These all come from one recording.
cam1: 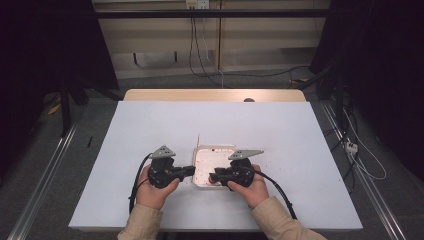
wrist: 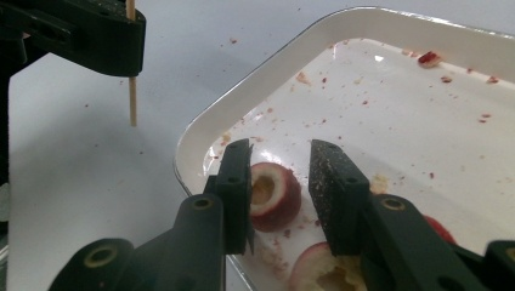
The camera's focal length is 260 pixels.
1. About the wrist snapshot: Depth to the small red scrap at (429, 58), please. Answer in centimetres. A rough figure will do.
14
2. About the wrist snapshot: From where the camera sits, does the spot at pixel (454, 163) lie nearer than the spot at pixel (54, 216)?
Yes
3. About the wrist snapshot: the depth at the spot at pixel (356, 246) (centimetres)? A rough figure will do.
7
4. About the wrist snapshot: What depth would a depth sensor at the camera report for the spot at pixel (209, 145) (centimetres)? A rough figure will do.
16
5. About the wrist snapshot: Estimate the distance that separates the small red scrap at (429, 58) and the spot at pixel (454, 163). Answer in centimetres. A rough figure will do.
6
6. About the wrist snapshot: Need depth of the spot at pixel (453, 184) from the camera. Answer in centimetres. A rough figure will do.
10
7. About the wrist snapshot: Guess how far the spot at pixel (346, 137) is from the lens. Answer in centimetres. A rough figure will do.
13
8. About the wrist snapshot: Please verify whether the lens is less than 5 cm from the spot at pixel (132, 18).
No
